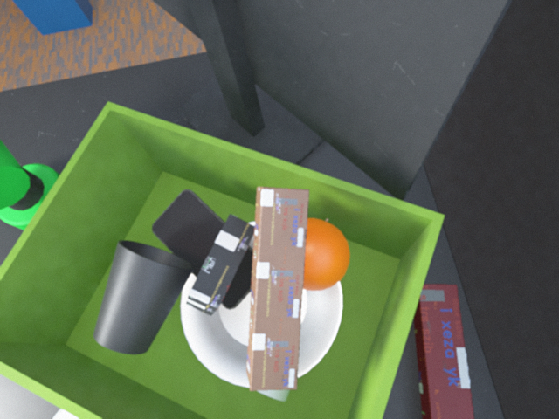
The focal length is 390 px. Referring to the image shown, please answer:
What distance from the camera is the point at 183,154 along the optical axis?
50.2 centimetres

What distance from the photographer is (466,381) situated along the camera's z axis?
441 mm

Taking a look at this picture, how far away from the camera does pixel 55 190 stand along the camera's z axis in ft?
1.42

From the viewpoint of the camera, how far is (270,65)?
17.74 inches

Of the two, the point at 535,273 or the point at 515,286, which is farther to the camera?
the point at 515,286

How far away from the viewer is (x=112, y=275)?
0.40 metres

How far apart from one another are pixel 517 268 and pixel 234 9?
0.76m

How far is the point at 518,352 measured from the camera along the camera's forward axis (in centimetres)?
87.6

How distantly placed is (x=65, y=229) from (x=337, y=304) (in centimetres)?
33.1

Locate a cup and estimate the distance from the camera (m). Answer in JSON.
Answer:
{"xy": [139, 296], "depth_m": 0.393}

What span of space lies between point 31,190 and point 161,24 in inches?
59.11

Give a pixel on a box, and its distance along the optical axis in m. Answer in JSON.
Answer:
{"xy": [277, 288], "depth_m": 0.350}

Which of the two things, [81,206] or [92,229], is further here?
[92,229]

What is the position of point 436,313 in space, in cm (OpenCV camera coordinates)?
(18.8, 12.5, 46.9)

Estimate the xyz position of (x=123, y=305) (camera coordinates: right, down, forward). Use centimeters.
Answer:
(-15.7, 9.6, 39.3)

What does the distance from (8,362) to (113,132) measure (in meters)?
0.27

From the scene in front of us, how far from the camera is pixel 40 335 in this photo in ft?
1.60

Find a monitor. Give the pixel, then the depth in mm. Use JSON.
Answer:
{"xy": [336, 76], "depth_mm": 360}

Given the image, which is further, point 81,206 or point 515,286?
point 515,286

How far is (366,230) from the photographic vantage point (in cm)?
48.6
